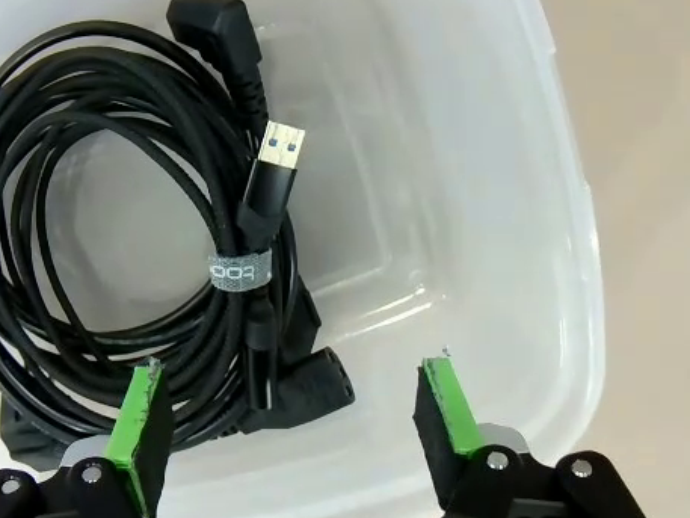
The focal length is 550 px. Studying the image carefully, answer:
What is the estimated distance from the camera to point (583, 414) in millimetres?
149

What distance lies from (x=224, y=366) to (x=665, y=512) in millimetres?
342

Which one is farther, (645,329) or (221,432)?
(645,329)

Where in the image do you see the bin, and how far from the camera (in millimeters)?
[418,133], 221 millimeters

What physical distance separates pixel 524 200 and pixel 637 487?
274mm

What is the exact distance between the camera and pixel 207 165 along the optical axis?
6.57 inches

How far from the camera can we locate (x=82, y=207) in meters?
0.230

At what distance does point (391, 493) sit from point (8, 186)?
0.681 ft

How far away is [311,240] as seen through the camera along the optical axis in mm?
241

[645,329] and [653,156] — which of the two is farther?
[645,329]

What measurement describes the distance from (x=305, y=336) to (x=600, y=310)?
119 millimetres

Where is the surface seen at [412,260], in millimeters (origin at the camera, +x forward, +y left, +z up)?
(247, -31, -1)

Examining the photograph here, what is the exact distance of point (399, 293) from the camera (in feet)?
0.823

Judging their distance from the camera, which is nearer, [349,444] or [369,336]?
[349,444]

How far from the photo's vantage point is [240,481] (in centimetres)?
18.8

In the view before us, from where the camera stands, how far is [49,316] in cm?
21.4

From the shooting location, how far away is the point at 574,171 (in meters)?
0.130

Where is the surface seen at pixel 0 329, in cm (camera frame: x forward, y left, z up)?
(20.1, 14.7, -3.2)
